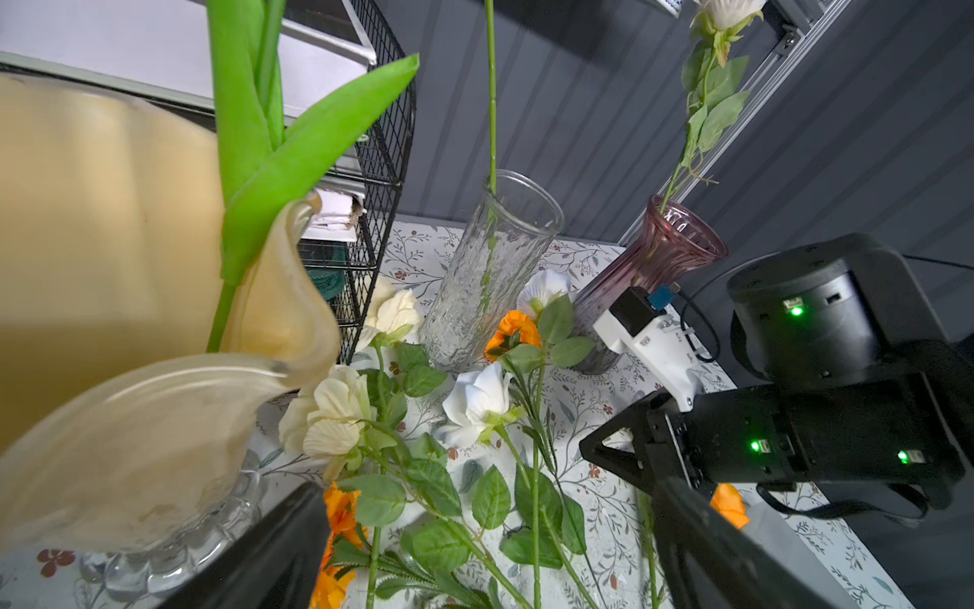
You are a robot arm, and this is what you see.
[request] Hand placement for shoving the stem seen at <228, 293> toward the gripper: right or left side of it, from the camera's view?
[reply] Left
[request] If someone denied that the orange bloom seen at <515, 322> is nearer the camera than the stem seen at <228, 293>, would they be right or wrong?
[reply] Right
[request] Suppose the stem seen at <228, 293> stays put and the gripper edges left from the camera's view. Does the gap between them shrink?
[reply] Yes
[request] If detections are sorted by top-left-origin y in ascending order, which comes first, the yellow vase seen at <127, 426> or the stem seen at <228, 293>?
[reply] The stem
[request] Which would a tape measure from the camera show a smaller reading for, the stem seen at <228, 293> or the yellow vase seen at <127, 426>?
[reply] The yellow vase
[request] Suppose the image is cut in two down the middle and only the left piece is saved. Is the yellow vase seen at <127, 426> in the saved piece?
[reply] Yes
